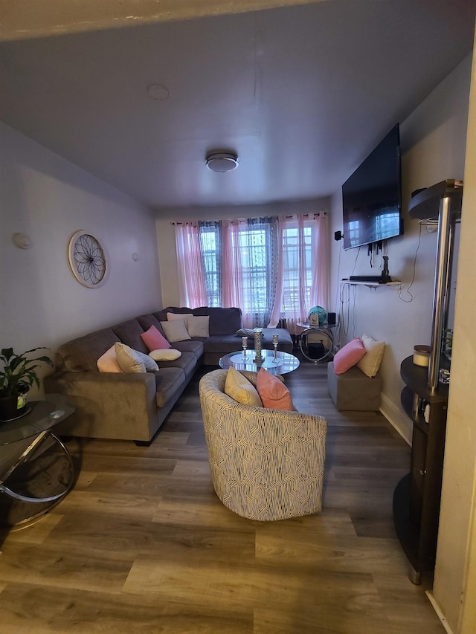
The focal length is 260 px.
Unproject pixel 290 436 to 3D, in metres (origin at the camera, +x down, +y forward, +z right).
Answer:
(0.63, 1.34, 0.27)

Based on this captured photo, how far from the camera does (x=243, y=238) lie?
450 cm

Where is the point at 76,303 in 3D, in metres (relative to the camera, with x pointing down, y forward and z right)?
(-0.14, 2.60, -1.64)

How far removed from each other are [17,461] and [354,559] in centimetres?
207

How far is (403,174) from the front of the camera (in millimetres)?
2154

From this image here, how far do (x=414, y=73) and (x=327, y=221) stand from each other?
9.18 feet

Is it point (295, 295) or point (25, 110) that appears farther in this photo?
point (295, 295)

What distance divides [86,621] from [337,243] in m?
4.35

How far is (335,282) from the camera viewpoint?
4.16m

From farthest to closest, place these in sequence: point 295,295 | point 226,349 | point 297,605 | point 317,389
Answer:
1. point 295,295
2. point 226,349
3. point 317,389
4. point 297,605

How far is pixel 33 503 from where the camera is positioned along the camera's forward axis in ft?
5.40

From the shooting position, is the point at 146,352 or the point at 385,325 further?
the point at 146,352

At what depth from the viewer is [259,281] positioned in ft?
15.1

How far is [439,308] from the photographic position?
1046 millimetres

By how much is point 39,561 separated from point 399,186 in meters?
3.21

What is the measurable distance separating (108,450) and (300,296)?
3560 mm

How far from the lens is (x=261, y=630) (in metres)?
1.03

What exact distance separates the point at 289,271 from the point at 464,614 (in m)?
4.04

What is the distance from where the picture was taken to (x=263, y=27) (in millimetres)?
1205

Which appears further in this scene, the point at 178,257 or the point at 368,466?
the point at 178,257

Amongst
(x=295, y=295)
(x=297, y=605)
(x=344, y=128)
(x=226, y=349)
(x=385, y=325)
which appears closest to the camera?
(x=297, y=605)

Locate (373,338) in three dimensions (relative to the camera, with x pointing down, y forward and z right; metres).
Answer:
(0.23, 2.73, 1.45)

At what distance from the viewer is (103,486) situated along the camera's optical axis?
5.82 feet
